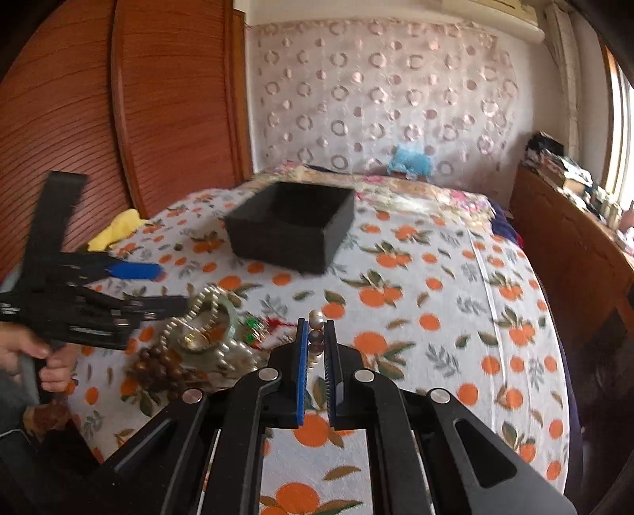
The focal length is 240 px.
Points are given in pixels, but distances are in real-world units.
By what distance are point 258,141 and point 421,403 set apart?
2.514m

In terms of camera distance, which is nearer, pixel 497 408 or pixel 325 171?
pixel 497 408

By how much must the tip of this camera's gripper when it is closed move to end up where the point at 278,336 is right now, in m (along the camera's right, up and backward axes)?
(-0.033, -0.024, -0.077)

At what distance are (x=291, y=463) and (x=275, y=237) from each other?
0.212 m

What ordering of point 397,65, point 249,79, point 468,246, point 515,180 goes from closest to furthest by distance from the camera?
point 468,246 < point 397,65 < point 515,180 < point 249,79

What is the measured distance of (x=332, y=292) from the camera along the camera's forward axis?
0.814 feet

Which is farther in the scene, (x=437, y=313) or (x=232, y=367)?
(x=437, y=313)

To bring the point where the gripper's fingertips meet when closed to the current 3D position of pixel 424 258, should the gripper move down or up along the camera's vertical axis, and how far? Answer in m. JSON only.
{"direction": "up", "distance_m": 0.048}

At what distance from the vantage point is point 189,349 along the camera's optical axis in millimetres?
187

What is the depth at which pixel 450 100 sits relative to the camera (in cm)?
136.9

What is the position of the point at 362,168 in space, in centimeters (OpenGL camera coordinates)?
(41.3, 87.7, -201.1)

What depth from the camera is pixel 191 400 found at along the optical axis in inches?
2.47

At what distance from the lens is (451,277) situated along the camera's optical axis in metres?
0.257

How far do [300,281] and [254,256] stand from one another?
7.1 centimetres

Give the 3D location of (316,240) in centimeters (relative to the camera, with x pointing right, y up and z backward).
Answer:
(0.0, 2.6, -23.9)

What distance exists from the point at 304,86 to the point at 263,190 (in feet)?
6.548

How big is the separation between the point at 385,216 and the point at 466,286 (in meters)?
0.173

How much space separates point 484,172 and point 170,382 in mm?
2255

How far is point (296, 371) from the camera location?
8.1 centimetres

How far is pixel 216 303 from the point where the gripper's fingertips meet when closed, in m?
0.131

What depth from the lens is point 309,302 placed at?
0.781 feet

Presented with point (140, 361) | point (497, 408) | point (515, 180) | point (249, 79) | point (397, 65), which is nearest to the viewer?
point (497, 408)

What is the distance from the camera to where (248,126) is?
2.035 metres

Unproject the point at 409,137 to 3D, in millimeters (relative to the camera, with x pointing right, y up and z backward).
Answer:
(783, 1084, -1715)

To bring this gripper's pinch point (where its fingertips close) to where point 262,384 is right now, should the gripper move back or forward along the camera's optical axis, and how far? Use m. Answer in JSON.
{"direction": "back", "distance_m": 0.057}

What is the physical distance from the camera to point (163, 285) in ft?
0.856

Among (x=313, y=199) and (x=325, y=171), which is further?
(x=325, y=171)
